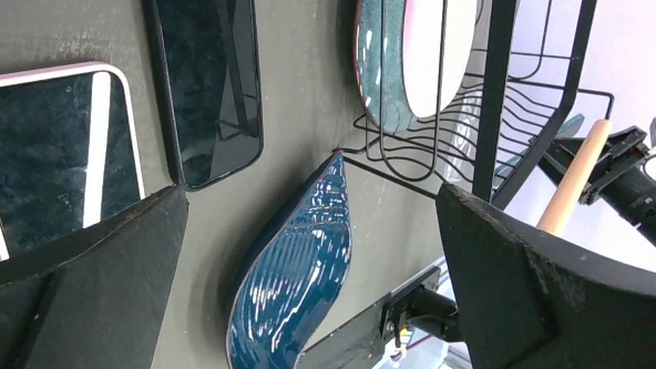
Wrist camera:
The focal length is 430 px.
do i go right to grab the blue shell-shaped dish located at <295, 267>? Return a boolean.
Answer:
False
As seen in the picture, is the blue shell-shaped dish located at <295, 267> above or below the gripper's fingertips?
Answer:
Below
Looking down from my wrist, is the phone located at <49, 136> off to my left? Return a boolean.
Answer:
True
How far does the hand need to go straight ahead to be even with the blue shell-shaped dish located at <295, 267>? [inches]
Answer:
3.1 in
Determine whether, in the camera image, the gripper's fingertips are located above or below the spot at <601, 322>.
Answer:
Above
